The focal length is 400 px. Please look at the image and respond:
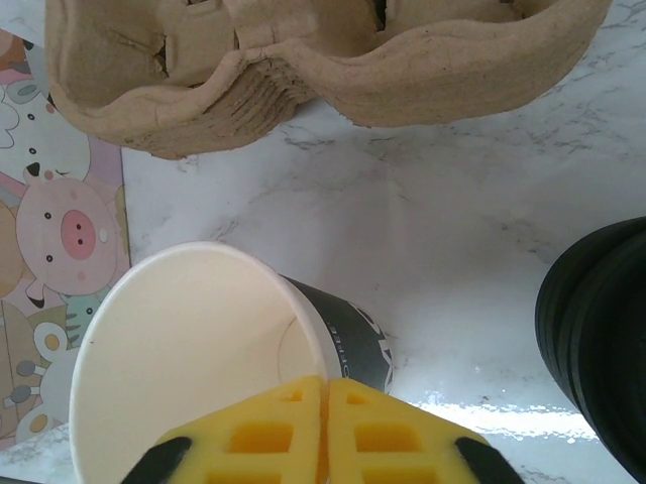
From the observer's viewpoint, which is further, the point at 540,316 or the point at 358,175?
the point at 358,175

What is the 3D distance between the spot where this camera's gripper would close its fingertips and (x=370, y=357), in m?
0.055

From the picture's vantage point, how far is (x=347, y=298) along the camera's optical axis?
0.676ft

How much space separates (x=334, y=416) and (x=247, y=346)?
10.8 centimetres

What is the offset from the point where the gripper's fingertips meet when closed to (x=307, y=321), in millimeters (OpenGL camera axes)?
(-4, 17, -3)

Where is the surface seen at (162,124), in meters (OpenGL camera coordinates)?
(-0.060, 0.045, -0.148)

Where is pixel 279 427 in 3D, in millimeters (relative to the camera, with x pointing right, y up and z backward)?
(-8, -32, -71)

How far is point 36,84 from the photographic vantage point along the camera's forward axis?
220 mm

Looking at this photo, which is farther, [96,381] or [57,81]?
[57,81]

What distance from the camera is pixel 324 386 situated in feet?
0.280

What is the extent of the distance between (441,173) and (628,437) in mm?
121

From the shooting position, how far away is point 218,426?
0.068 metres

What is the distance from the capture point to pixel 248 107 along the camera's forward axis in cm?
15.3

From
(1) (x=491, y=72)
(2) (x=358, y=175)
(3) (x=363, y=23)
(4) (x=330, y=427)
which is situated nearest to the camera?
(4) (x=330, y=427)

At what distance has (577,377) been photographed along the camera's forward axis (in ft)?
0.413

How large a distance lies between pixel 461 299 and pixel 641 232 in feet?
0.248

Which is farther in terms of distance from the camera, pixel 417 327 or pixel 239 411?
pixel 417 327

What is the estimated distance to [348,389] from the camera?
0.083 meters

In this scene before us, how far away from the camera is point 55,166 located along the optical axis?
0.734 feet

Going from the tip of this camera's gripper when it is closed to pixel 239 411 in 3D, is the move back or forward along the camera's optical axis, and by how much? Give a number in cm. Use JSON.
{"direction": "back", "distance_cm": 2.0}

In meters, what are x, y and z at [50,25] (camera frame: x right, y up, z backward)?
(-0.116, 0.094, -0.169)

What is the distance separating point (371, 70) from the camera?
4.61 inches

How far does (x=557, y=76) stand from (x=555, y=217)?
67 mm

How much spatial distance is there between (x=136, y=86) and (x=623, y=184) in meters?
0.220

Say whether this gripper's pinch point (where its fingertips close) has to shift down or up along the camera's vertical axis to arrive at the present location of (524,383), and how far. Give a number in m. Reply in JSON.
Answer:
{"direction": "down", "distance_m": 0.026}

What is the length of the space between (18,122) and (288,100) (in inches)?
5.97

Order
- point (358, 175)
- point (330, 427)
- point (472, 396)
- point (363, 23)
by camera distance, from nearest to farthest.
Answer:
point (330, 427) → point (363, 23) → point (472, 396) → point (358, 175)
